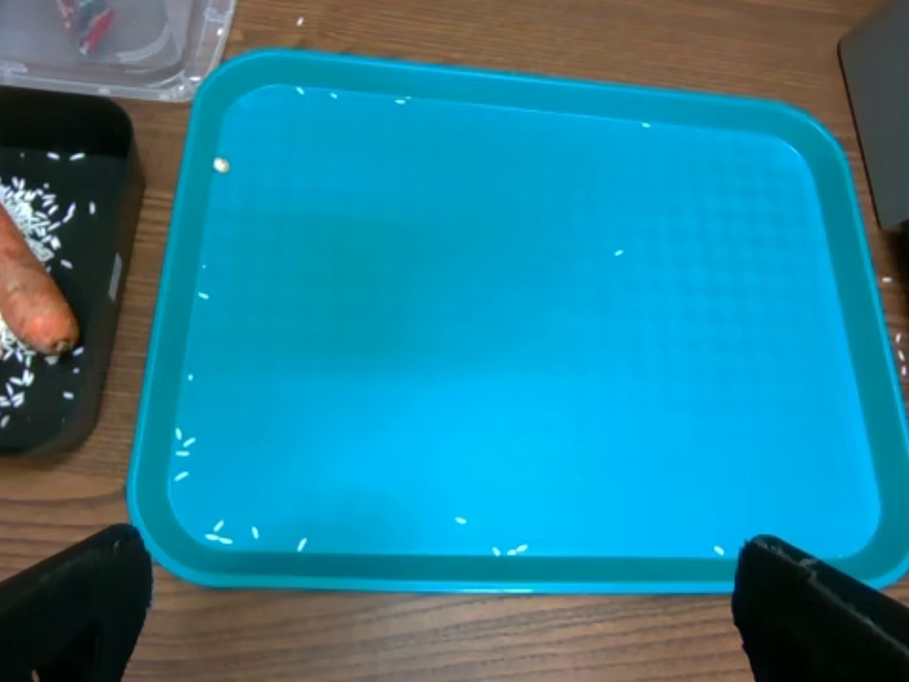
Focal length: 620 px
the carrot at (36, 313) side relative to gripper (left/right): Left.
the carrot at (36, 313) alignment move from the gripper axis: Left 197 mm, then down 45 mm.
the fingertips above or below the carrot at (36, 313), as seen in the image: Below.
